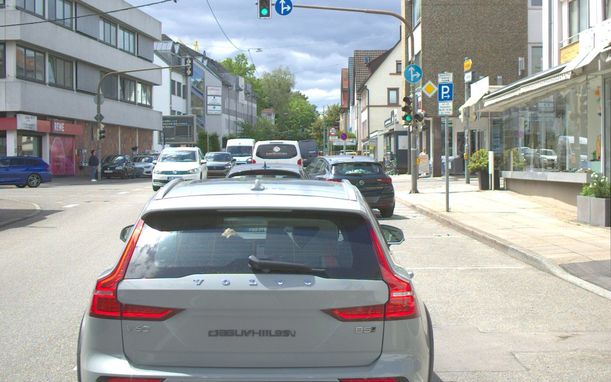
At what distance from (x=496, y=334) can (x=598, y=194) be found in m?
12.3

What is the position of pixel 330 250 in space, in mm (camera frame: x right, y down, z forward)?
(169, 390, 6732)

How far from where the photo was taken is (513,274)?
14.8 m

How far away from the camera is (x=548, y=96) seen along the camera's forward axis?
93.8 feet

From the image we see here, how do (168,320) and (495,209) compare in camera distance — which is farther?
(495,209)

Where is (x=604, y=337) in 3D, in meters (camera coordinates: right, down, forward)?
(2.74, 1.36, 9.95)

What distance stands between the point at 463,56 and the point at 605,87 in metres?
27.6

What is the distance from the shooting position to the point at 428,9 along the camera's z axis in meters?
57.4

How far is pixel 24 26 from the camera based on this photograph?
184 feet

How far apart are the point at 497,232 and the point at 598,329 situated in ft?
31.6

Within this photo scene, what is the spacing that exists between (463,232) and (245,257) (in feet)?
49.0

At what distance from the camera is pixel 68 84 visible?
210ft

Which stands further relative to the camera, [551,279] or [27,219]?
[27,219]

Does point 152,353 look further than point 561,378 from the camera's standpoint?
No

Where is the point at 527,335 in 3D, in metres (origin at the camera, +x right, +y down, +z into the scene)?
(2.04, 1.34, 9.95)

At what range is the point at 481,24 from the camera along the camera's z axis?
51.9 metres

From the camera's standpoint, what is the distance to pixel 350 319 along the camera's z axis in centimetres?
498

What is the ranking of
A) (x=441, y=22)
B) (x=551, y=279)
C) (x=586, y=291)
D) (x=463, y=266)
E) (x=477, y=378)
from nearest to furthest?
(x=477, y=378)
(x=586, y=291)
(x=551, y=279)
(x=463, y=266)
(x=441, y=22)

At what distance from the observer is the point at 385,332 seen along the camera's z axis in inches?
203

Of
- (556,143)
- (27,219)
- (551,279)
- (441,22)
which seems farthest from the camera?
(441,22)

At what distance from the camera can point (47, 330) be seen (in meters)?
10.2

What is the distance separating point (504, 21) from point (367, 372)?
4850 centimetres

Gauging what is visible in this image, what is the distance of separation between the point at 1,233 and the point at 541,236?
10941 mm
